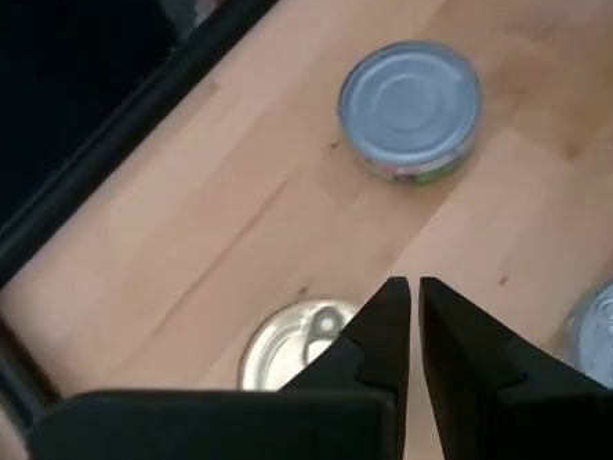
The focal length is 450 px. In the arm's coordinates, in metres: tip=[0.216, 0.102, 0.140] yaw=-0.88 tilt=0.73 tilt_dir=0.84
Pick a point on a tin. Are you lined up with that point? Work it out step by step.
Tin: at (409, 108)
Where the gripper would land if lowered vertically: (423, 357)
Offset right in the image ≈ -0.001 m
Offset up in the image ≈ 0.143 m
Image right, in the arm's axes = (cos(yaw), sin(yaw)) = (cos(-0.88), sin(-0.88)) = (0.637, -0.771)
Image up, in the arm's axes = (-sin(yaw), cos(yaw)) = (0.771, 0.637)
Move = offset right · image right + offset up · image up = -0.001 · (0.637, -0.771) + 0.143 · (0.771, 0.637) = (0.110, 0.092) m
New position = tip + move = (0.216, 0.102) + (0.110, 0.092) = (0.326, 0.194) m
Distance to move = √(0.110² + 0.092²) = 0.143 m
Lined up (within 0.02 m)? 0.143 ≥ 0.02, so no
